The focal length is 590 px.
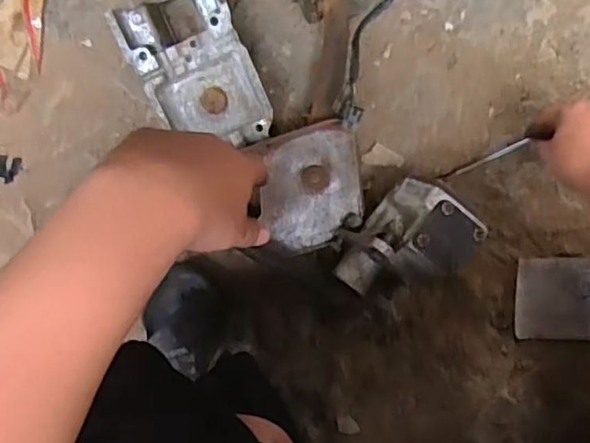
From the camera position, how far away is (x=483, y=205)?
728mm

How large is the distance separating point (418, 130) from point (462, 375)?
0.31 meters

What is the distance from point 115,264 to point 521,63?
61.1 centimetres

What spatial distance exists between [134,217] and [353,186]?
1.340 ft

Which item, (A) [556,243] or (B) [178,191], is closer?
(B) [178,191]

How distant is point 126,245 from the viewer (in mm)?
284

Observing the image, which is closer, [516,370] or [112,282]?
[112,282]

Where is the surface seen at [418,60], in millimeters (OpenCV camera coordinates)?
(155, -199, 736)

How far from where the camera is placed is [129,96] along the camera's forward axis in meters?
0.76

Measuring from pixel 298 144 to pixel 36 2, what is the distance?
1.237 ft

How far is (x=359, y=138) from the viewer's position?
734 millimetres

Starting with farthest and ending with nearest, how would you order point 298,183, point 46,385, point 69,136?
point 69,136 > point 298,183 > point 46,385

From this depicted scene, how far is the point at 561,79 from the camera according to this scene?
718 millimetres

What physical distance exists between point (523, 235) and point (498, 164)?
94 millimetres

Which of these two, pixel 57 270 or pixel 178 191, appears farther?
pixel 178 191

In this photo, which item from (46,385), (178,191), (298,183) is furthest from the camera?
(298,183)

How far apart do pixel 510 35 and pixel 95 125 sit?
53.0 centimetres

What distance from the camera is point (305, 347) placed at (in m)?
0.73

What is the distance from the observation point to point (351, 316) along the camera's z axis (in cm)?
73.3

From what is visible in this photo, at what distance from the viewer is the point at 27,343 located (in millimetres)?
252

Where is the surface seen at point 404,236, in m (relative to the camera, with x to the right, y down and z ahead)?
(0.113, 0.016, 0.598)

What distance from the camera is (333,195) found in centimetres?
67.2

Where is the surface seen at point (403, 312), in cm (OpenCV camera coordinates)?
(13.7, 11.5, 72.8)
